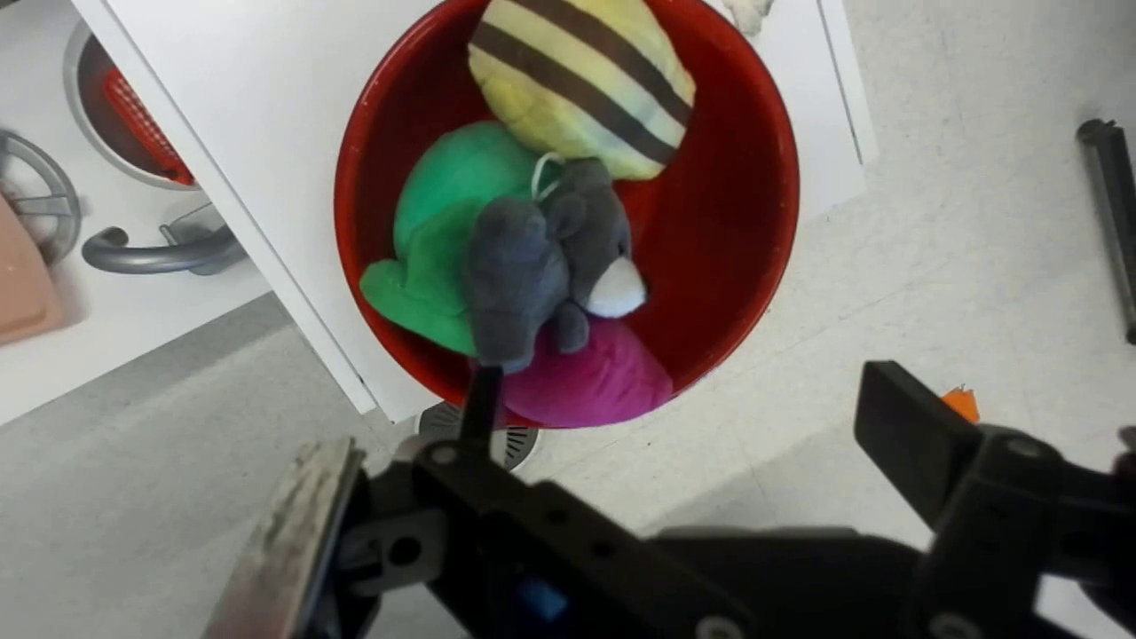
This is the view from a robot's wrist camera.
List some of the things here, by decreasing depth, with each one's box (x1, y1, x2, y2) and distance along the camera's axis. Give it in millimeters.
1. orange object: [103, 68, 194, 185]; 606 mm
2. metal bowl: [63, 22, 199, 191]; 574 mm
3. gray faucet: [82, 226, 243, 274]; 470 mm
4. red bowl: [335, 0, 800, 404]; 258 mm
5. magenta plush toy: [504, 318, 673, 428]; 219 mm
6. green plush toy: [359, 122, 538, 357]; 209 mm
7. gray plush toy: [463, 160, 646, 373]; 183 mm
8. yellow striped plush toy: [469, 0, 695, 180]; 165 mm

